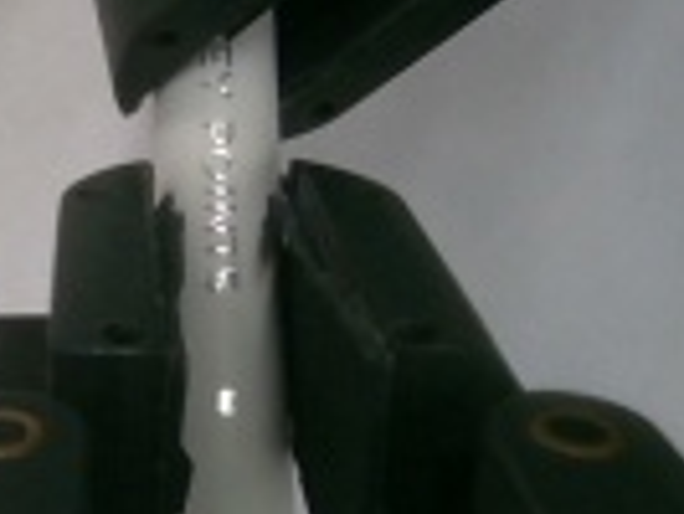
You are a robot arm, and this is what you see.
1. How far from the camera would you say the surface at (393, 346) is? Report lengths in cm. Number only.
7.8
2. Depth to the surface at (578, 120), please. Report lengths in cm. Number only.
20.3
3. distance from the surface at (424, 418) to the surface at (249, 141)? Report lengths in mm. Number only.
30
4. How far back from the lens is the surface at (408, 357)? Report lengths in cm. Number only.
7.8
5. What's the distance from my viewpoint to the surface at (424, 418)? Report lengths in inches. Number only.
3.1
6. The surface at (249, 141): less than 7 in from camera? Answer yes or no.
yes
